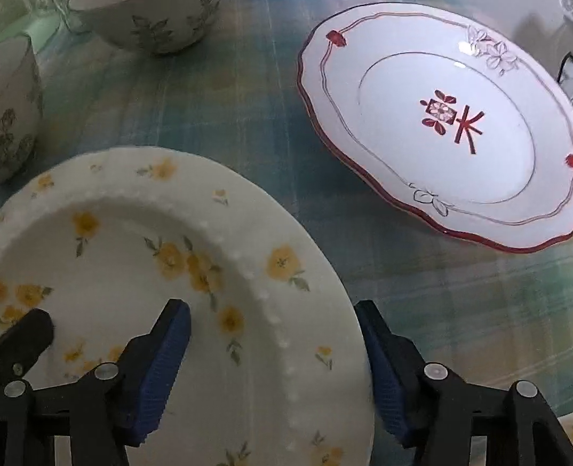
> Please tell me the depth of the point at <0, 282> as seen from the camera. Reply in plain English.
It's roughly 114 mm from the lens.
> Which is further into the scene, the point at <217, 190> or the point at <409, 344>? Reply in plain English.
Farther: the point at <217, 190>
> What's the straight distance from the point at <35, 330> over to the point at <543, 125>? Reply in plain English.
About 291 mm apart.
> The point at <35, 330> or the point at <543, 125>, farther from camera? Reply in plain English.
The farther one is the point at <543, 125>.
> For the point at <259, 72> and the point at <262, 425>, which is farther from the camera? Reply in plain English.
I'd go with the point at <259, 72>.
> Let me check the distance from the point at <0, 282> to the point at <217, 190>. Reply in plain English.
roughly 121 mm
